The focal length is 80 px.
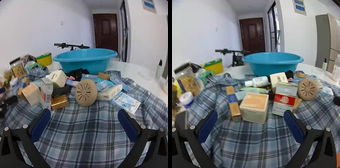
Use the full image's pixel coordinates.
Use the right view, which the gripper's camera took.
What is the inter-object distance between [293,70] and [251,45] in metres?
4.042

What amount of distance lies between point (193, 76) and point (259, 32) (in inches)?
164.67

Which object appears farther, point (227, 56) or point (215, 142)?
point (227, 56)

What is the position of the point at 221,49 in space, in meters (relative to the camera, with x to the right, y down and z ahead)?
(-0.665, -0.700, 1.356)

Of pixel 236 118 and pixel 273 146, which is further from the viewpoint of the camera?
pixel 236 118

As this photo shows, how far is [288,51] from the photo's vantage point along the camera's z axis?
152.5cm

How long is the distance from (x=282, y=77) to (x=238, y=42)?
130.42 inches

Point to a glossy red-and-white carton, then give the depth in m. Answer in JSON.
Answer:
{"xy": [284, 98], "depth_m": 0.191}

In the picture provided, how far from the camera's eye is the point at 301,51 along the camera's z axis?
4.932 feet

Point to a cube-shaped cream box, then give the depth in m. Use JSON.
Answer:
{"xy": [254, 108], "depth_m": 0.169}

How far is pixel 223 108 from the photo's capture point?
0.220 m

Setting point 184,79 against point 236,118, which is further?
point 184,79

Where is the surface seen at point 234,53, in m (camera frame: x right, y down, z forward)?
(-0.275, -0.388, 0.934)

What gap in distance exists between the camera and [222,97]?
256mm

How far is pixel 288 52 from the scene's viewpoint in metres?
1.530

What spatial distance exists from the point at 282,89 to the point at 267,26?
3655mm

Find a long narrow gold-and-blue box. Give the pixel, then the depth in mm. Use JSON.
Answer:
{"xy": [232, 101], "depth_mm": 185}

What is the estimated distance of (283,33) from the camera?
1.353m

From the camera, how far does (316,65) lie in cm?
160.4

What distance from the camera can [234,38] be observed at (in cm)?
233.9
